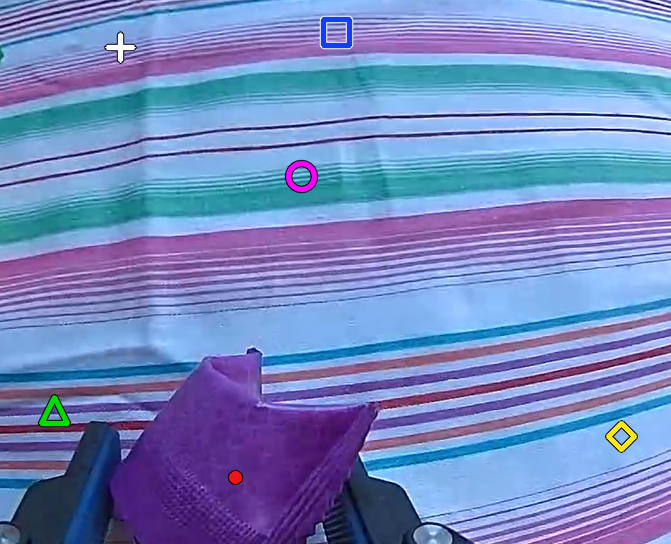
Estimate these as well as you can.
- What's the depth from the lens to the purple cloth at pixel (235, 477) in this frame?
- 8.7 cm
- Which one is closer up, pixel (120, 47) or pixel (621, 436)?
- pixel (621, 436)
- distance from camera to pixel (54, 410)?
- 12.6 cm
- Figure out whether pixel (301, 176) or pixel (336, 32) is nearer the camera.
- pixel (301, 176)
